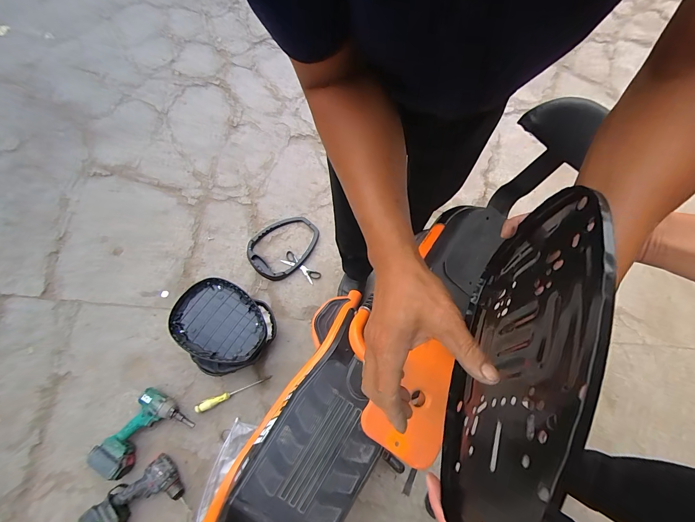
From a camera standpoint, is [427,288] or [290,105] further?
[290,105]

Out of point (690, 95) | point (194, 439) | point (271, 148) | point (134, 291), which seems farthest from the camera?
point (271, 148)

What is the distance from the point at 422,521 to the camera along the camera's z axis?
3.034ft

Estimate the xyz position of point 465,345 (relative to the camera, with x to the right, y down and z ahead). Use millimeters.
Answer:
(101, 72, 260)

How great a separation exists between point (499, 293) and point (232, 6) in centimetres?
209.9

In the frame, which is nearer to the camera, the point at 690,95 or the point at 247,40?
the point at 690,95

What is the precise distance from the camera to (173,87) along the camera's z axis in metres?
1.451

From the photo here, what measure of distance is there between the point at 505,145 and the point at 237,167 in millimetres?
1247

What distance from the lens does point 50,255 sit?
115.1 cm

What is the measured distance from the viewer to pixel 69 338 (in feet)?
3.496

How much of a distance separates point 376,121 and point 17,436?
137.6cm

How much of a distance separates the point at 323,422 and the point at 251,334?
39.6 centimetres

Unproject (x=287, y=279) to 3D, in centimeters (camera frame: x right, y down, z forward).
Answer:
(-23.3, 7.1, 118.9)

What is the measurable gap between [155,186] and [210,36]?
0.939 m

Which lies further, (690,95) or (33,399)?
(33,399)

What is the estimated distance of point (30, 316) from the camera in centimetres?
105.6

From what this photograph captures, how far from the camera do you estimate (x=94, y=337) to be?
42.08 inches

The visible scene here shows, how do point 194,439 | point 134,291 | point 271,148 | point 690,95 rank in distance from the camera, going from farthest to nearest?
point 271,148 > point 134,291 > point 194,439 > point 690,95

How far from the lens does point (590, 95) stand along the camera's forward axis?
5.592 ft

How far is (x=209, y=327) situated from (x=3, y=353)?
67.4 centimetres

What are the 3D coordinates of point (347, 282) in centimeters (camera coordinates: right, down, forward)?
(-0.1, 8.1, 117.0)

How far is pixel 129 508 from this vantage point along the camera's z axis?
2.866ft

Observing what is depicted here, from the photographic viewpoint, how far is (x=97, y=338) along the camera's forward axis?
3.492 feet
